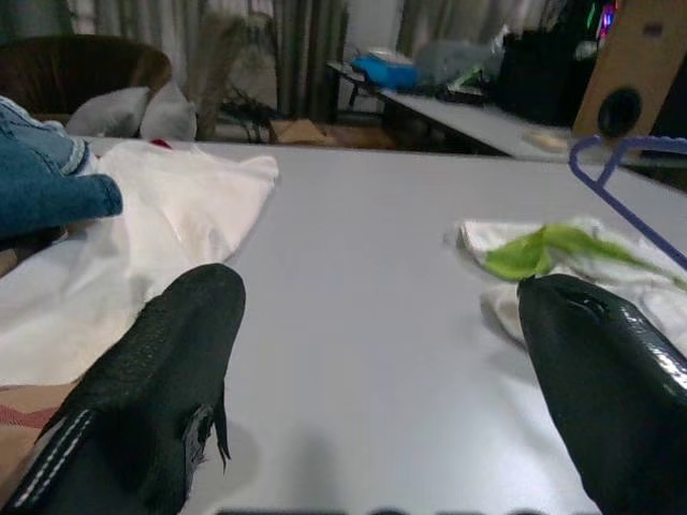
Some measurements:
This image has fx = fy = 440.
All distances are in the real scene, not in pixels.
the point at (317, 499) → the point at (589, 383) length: 17 centimeters.
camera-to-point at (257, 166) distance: 54 centimeters.
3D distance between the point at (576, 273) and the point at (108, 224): 37 centimeters.
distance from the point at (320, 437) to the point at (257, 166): 38 centimeters.
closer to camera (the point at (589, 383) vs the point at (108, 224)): The point at (589, 383).
